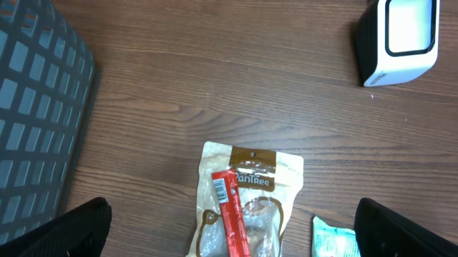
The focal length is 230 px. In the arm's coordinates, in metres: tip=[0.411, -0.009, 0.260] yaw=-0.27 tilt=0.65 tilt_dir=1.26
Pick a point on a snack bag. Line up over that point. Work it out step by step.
Snack bag: at (269, 170)
Going straight down, the gripper lands at: (223, 186)
Offset right in the picture ~ 0.066 m
Offset up in the picture ~ 0.023 m
Picture right, in the arm's axes = (cos(yaw), sin(yaw)) = (cos(-0.27), sin(-0.27)) = (0.964, -0.267)
Picture up, in the arm's axes = (-sin(yaw), cos(yaw)) = (0.267, 0.964)
Move = offset right * picture right + offset up * picture up = 0.066 * (0.964, -0.267) + 0.023 * (0.267, 0.964) = (0.070, 0.005) m
Target = tip + move = (0.411, -0.009) + (0.070, 0.005) = (0.481, -0.004) m
Distance to move = sqrt(0.070**2 + 0.005**2) = 0.070 m
Lined up already (within 0.02 m)? 0.070 >= 0.02, so no
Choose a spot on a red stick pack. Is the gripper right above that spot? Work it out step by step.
Red stick pack: at (225, 178)
Going straight down, the gripper lands at: (223, 186)
Offset right in the picture ~ 0.001 m
Offset up in the picture ~ 0.011 m
Picture right, in the arm's axes = (cos(yaw), sin(yaw)) = (cos(-0.27), sin(-0.27)) = (0.964, -0.267)
Picture up, in the arm's axes = (-sin(yaw), cos(yaw)) = (0.267, 0.964)
Move = offset right * picture right + offset up * picture up = 0.001 * (0.964, -0.267) + 0.011 * (0.267, 0.964) = (0.004, 0.010) m
Target = tip + move = (0.411, -0.009) + (0.004, 0.010) = (0.415, 0.001) m
Distance to move = sqrt(0.004**2 + 0.010**2) = 0.011 m
Lined up (within 0.02 m)? 0.011 < 0.02, so yes
